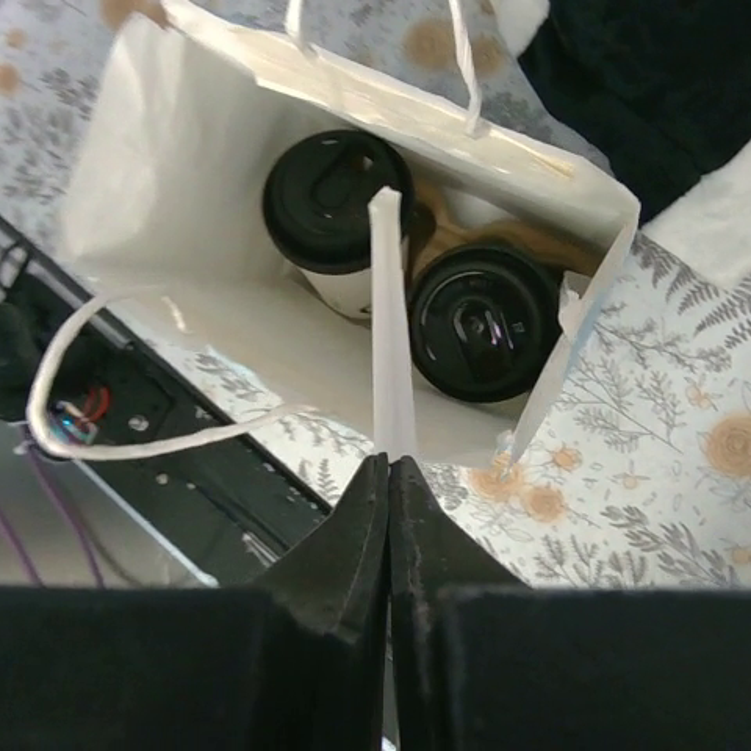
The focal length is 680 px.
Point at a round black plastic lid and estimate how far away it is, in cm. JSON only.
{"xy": [482, 305], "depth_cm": 36.1}
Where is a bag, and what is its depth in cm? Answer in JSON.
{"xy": [224, 89], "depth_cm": 33.3}
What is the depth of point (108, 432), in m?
0.613
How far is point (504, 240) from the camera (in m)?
0.441
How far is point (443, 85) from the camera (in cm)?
50.6
